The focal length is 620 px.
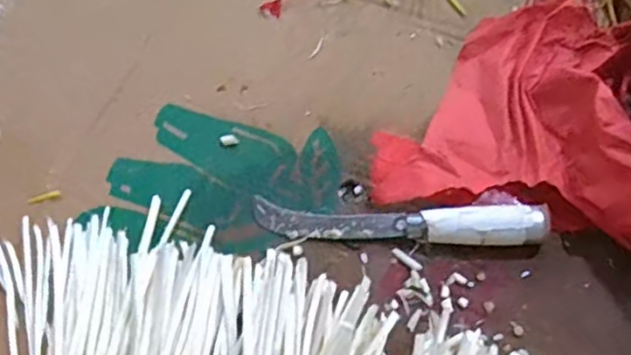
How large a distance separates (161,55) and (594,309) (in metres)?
0.38

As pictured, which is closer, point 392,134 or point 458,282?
point 458,282

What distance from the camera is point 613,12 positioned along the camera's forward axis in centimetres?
50.1

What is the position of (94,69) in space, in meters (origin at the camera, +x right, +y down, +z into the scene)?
(-0.181, -0.088, 0.511)

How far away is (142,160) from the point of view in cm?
47.7

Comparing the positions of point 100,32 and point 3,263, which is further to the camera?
point 100,32

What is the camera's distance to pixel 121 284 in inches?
16.86

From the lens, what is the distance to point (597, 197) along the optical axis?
1.424ft

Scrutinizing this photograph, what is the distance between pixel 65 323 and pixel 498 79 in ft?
1.18

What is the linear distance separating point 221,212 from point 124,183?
0.08 metres

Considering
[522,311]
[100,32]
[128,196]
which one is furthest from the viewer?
[100,32]

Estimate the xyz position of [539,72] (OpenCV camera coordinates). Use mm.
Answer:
(171, -80, 474)

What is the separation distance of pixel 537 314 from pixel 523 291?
0.67 inches

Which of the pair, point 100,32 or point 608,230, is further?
point 100,32

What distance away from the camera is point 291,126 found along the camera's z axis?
1.589 feet

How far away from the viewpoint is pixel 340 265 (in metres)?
0.44

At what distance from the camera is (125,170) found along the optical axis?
474 mm

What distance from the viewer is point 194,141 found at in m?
0.48

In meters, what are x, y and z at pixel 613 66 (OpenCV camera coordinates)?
(0.223, -0.083, 0.465)

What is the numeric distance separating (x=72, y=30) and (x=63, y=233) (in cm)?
18.3

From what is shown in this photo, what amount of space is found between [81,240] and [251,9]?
0.761ft

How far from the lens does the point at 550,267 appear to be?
42.6 cm

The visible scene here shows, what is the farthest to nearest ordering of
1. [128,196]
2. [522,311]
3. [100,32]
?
[100,32] → [128,196] → [522,311]
